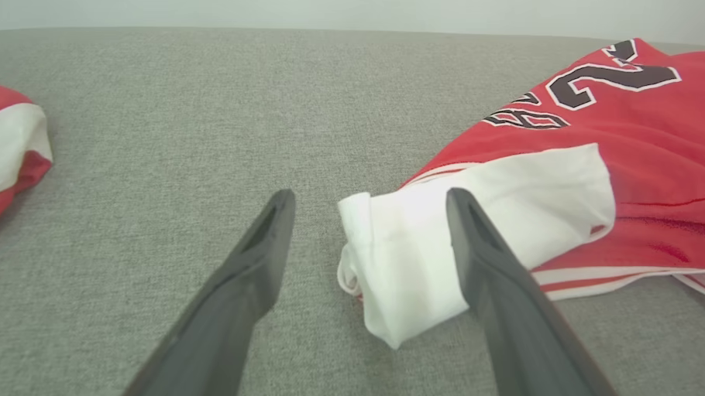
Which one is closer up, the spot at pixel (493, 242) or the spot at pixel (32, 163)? The spot at pixel (493, 242)
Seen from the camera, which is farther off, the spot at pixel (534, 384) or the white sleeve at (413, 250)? The white sleeve at (413, 250)
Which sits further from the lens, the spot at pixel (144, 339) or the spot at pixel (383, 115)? The spot at pixel (383, 115)
